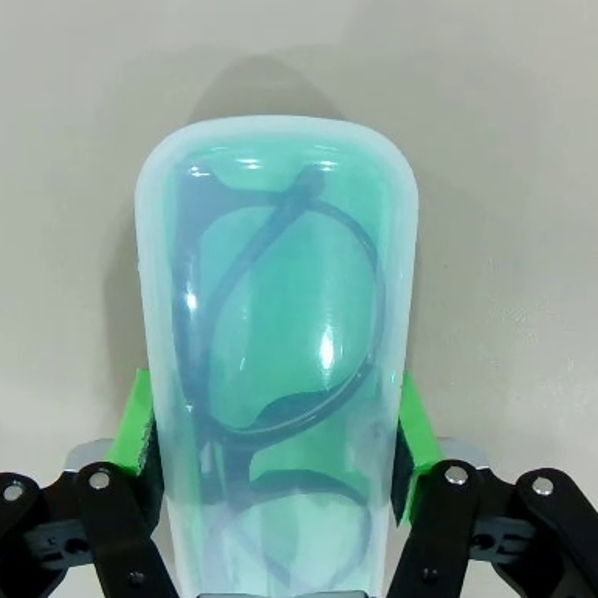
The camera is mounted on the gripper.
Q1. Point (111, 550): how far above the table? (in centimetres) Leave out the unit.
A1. 7.2

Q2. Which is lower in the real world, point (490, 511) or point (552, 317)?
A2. point (552, 317)

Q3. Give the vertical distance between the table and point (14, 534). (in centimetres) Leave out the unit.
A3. 6.8

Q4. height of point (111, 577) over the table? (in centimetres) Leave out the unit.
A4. 7.8

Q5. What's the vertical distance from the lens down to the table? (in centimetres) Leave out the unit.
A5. 13.9

